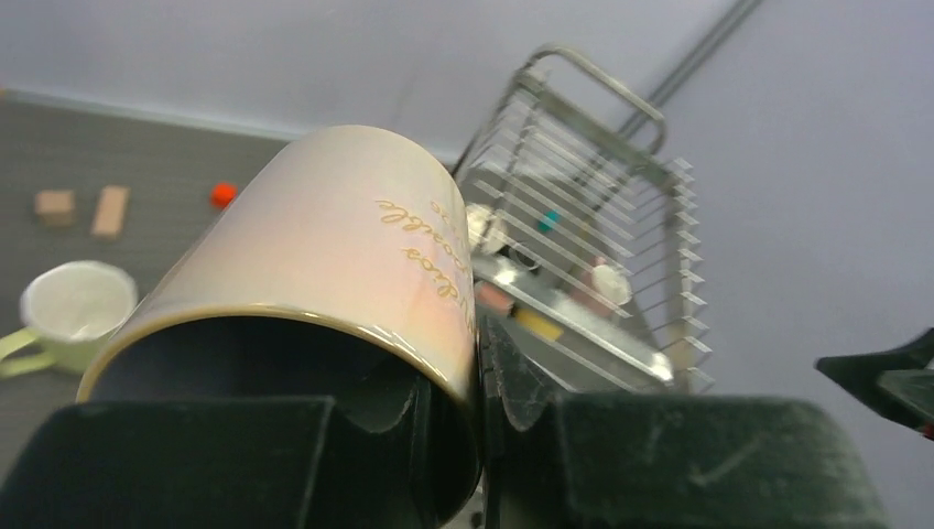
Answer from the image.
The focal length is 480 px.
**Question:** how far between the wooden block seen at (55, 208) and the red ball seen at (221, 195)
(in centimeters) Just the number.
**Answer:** 18.8

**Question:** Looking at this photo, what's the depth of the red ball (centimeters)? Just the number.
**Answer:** 68.5

